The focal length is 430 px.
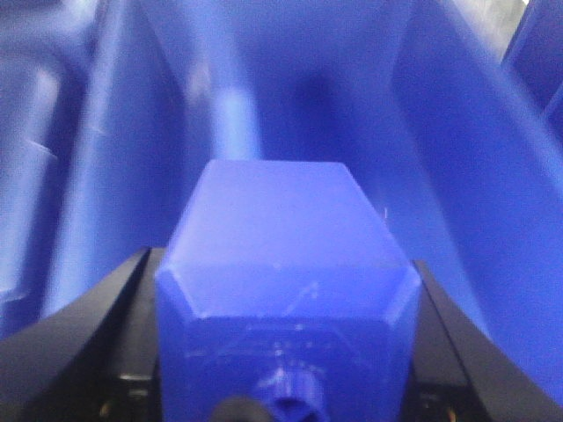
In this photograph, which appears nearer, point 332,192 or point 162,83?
point 332,192

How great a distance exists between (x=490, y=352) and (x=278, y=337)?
38 mm

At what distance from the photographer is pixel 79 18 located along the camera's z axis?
15.47 inches

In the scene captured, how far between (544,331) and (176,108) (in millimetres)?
455

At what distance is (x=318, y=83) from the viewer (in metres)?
0.588

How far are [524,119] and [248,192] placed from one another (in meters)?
0.320

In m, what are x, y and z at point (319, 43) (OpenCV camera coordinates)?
(0.061, -0.187, 0.542)

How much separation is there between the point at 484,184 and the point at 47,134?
0.375m

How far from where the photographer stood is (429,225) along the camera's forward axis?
0.470 metres

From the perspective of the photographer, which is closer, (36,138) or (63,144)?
(36,138)

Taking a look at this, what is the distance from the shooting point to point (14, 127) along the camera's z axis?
1.370 ft

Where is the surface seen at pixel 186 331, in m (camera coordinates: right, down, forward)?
(-0.013, 0.021, 0.066)

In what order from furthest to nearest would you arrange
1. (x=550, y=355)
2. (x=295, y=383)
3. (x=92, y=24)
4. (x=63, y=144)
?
(x=92, y=24) > (x=63, y=144) > (x=550, y=355) > (x=295, y=383)

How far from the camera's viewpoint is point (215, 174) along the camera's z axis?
113 mm

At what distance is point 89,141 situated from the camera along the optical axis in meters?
0.334

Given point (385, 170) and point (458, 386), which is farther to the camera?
point (385, 170)

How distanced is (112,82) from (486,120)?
326 millimetres

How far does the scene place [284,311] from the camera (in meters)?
0.067

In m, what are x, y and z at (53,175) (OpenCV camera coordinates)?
(-0.171, -0.014, 0.344)

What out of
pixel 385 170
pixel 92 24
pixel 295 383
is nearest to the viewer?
pixel 295 383

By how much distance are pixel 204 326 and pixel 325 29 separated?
51.9 centimetres

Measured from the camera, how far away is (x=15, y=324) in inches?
10.70

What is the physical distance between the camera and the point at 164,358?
0.072 meters
